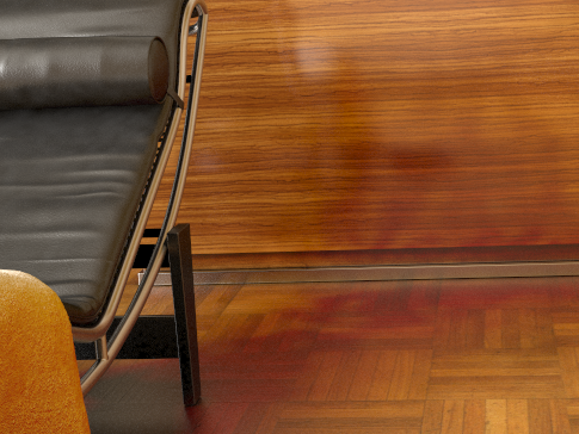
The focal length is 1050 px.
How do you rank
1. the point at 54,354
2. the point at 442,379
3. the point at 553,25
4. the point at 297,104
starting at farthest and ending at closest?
the point at 297,104 → the point at 553,25 → the point at 442,379 → the point at 54,354

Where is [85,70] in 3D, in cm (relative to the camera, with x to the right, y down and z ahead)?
(-38, -27, 197)

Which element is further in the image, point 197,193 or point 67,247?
point 197,193

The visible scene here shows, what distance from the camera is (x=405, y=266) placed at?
108 inches

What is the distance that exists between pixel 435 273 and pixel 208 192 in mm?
625

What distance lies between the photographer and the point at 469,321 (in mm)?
2409

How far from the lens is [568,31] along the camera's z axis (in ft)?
8.27

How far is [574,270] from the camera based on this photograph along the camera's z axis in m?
2.67

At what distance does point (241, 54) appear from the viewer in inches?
106

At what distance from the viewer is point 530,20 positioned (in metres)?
2.53

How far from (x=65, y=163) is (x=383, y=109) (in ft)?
3.15

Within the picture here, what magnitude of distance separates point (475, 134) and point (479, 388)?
31.2 inches

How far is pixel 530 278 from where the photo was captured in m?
2.68

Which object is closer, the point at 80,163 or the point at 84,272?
the point at 84,272

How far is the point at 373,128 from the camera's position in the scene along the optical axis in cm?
267

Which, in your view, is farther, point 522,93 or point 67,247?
point 522,93

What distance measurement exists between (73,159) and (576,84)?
4.14 ft

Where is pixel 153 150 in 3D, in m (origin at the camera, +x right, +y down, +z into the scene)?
(-0.25, -0.12, 1.97)

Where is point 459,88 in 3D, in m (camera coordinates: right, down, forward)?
(0.42, -0.32, 2.60)

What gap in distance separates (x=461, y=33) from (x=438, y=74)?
117 millimetres

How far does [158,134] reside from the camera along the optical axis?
200 cm

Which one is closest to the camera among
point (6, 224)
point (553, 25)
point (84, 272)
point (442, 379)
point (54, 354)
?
point (54, 354)

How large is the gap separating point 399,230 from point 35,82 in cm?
109
